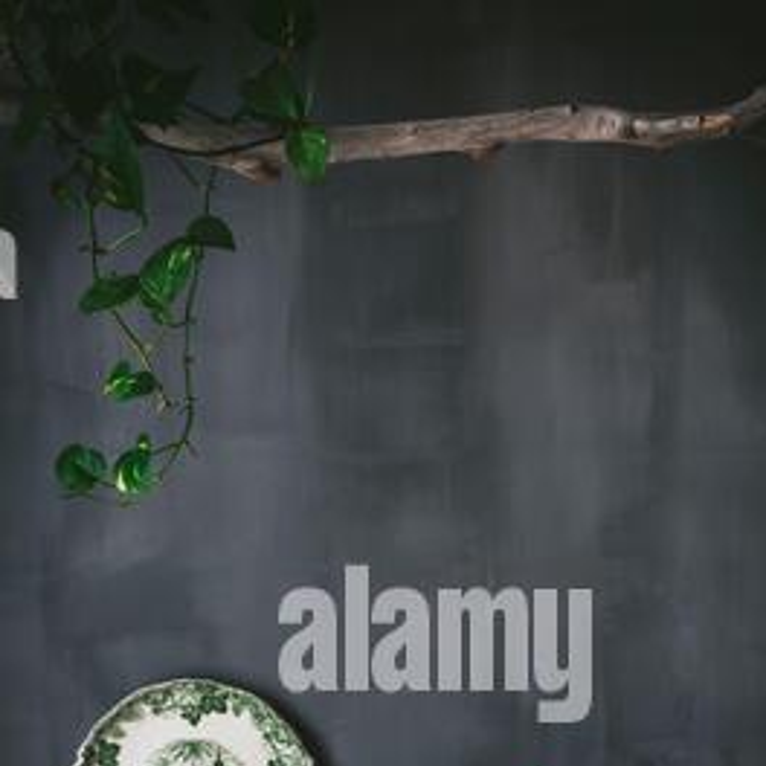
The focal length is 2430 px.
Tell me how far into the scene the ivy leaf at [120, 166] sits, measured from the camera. 1.86 meters
